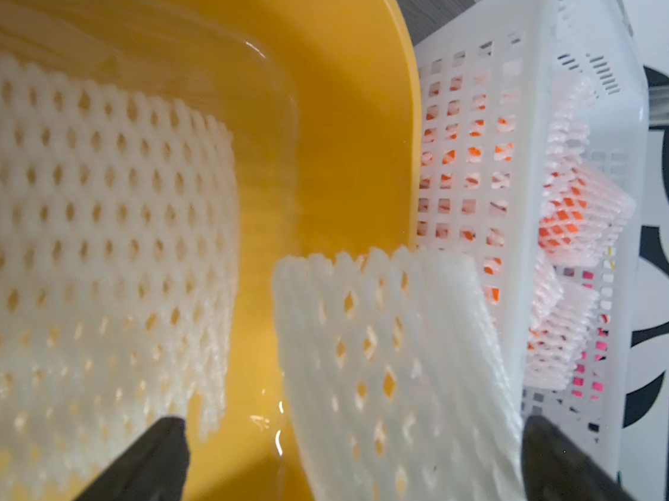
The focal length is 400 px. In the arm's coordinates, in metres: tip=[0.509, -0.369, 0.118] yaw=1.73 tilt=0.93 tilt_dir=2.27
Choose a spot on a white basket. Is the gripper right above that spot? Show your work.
White basket: at (533, 13)
Spot straight below the gripper: (311, 424)
Offset right in the image ≈ 0.085 m
Offset up in the image ≈ 0.116 m
Image right, in the arm's axes = (cos(yaw), sin(yaw)) = (cos(1.73), sin(1.73)) = (-0.159, 0.987)
Image up, in the arm's axes = (-sin(yaw), cos(yaw)) = (-0.987, -0.159)
Move = offset right · image right + offset up · image up = 0.085 · (-0.159, 0.987) + 0.116 · (-0.987, -0.159) = (-0.128, 0.065) m
New position = tip + move = (0.509, -0.369) + (-0.128, 0.065) = (0.381, -0.304) m
Length of the move = √((-0.128)² + 0.065²) = 0.144 m
Lined up (within 0.02 m)? 0.144 ≥ 0.02, so no
